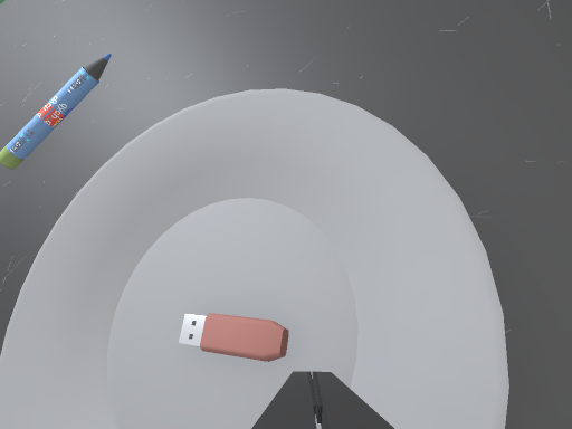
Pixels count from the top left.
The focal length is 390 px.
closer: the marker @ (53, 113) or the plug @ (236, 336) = plug
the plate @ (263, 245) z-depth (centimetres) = 16.6
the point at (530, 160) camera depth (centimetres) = 13.8
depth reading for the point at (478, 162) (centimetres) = 14.6
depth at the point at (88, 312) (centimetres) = 18.6
